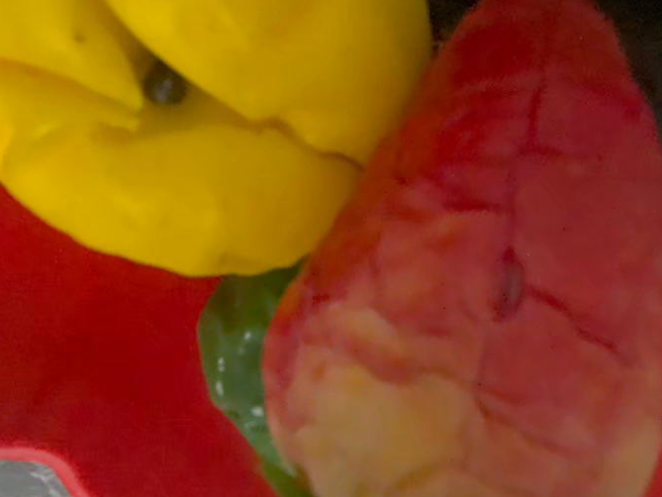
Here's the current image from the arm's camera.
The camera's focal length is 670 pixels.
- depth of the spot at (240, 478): 149 millimeters
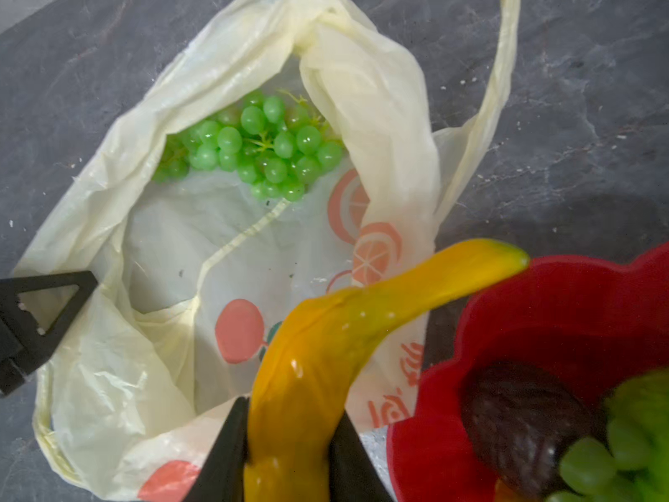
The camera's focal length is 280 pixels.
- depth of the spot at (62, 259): 201 millimeters
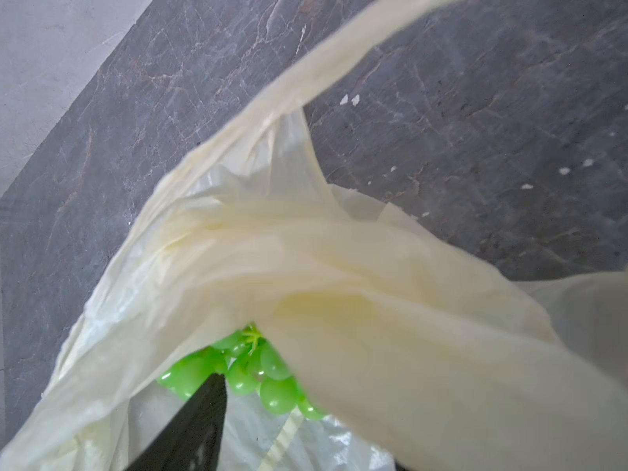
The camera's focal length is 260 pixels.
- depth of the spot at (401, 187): 143 millimeters
